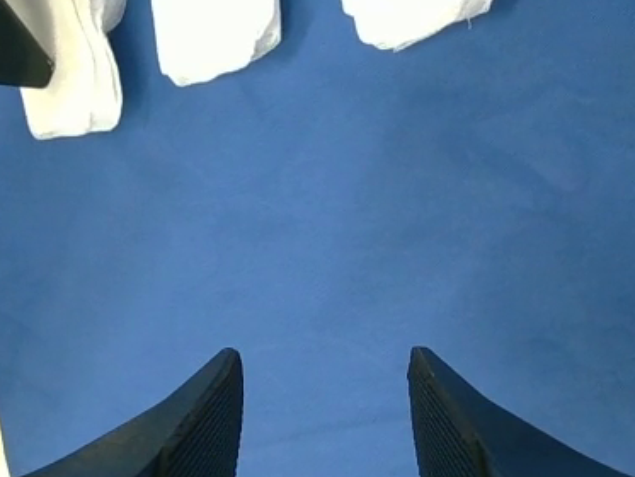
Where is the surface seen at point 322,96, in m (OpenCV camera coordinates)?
(0.002, -0.048, 0.225)

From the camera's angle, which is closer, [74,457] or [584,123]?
[74,457]

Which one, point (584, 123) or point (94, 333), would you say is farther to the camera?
point (94, 333)

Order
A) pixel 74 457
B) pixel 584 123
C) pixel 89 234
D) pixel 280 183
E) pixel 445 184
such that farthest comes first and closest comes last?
pixel 89 234
pixel 280 183
pixel 445 184
pixel 584 123
pixel 74 457

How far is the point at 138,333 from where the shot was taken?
0.906 feet

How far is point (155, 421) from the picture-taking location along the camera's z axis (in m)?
0.10

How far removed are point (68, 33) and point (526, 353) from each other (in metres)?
0.20

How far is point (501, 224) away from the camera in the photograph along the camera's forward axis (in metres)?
0.20

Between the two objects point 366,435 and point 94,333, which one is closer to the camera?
point 366,435

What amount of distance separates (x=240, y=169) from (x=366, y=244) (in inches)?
2.24

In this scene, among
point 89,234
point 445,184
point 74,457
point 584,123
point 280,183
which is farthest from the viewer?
point 89,234

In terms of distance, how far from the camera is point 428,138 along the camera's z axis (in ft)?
0.68

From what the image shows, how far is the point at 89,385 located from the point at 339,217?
149mm

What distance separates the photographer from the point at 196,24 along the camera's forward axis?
230 mm

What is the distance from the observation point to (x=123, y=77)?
26.8 centimetres

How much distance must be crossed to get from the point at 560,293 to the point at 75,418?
0.731 ft

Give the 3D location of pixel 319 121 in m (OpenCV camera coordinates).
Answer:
(0.001, -0.039, 0.226)

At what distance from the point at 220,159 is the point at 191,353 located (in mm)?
78

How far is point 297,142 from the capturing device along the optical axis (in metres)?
0.23

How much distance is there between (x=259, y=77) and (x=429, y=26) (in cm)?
6.8

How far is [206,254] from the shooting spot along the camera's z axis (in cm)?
25.5

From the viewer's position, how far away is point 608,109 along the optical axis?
7.13 inches

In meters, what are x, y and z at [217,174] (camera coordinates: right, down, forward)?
(-0.037, -0.024, 0.249)
